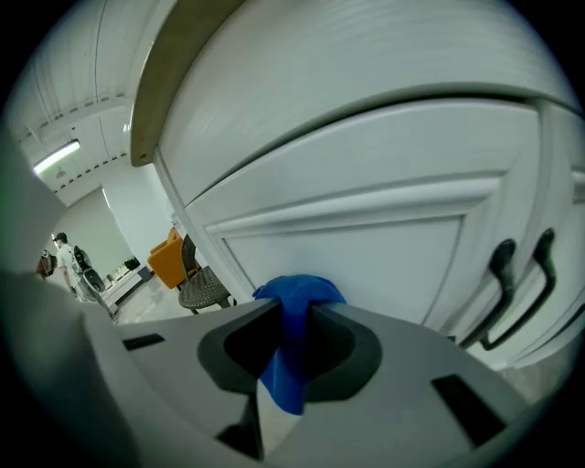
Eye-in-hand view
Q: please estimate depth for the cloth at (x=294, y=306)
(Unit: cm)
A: approx. 9 cm
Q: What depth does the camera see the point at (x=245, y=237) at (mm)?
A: approx. 118 mm
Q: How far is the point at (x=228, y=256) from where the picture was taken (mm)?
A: approx. 152 mm
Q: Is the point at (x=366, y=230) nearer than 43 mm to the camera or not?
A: no
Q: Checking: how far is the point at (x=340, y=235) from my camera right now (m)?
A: approx. 0.07 m
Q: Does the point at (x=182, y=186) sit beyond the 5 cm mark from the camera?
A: yes
